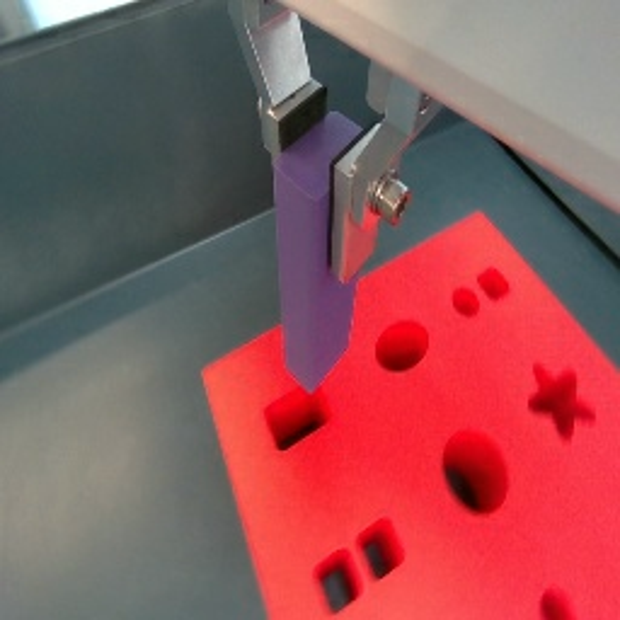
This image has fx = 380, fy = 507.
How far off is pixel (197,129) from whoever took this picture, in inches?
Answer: 12.3 in
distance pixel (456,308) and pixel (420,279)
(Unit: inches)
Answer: 1.2 in
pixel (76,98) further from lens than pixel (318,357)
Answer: Yes
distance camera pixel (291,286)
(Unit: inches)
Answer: 6.3 in
